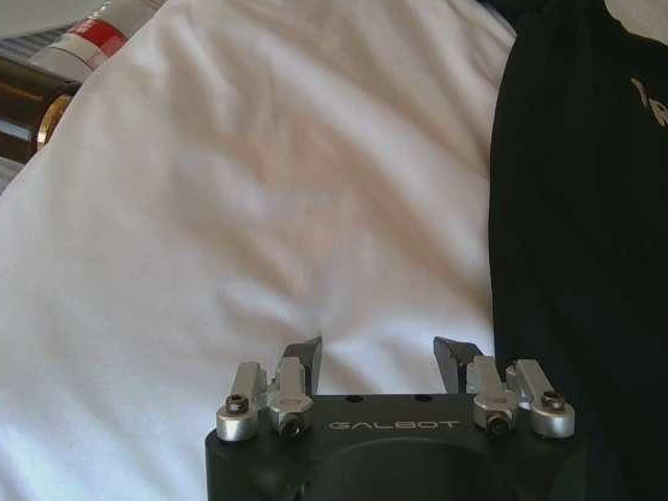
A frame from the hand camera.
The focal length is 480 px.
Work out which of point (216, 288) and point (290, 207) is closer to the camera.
point (216, 288)

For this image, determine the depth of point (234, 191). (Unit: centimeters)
about 24.8 cm

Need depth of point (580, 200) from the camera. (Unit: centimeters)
about 32.7 cm

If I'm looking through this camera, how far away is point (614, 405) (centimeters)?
about 25.1 cm

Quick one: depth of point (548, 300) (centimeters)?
about 26.6 cm

